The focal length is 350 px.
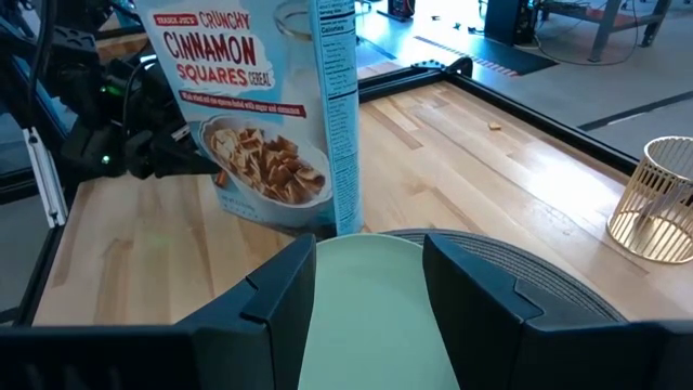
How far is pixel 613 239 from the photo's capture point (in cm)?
39.8

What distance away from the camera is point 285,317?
0.068 m

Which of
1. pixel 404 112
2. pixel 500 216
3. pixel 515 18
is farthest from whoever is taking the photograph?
pixel 515 18

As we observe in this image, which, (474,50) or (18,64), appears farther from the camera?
(474,50)

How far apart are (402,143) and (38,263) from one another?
534mm

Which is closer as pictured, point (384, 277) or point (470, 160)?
point (384, 277)

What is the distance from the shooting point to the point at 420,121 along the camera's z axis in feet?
2.106

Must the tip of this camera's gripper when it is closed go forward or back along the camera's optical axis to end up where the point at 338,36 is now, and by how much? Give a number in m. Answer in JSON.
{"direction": "forward", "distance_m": 0.155}

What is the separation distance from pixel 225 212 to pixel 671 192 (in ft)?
1.642

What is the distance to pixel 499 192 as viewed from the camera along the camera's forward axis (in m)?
0.477

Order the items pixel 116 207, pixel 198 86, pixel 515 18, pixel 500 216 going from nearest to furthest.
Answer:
pixel 198 86, pixel 500 216, pixel 116 207, pixel 515 18

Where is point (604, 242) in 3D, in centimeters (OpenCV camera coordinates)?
(29.1, 5.0, 39.7)

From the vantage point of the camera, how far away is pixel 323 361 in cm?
31.4

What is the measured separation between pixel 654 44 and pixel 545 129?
12.714 feet

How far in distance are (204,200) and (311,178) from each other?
0.234m

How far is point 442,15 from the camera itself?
4.511 metres

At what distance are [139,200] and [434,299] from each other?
550 mm

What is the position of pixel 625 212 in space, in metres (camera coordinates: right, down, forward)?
(0.325, 0.018, 0.410)

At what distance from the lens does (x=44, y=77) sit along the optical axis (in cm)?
40.2

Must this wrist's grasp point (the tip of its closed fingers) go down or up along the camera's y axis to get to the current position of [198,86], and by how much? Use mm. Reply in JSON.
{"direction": "up", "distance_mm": 125}

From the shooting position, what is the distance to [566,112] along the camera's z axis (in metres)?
2.508

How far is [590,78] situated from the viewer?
2861mm

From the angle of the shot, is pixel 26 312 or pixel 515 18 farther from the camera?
pixel 515 18

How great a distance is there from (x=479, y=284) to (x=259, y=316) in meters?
0.045

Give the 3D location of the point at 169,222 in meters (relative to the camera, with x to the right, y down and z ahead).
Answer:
(-0.240, 0.035, 0.490)

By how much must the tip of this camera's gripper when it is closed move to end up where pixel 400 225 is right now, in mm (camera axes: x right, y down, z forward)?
(58, 17, 336)

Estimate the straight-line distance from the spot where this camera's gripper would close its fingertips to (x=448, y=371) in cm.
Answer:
23.1
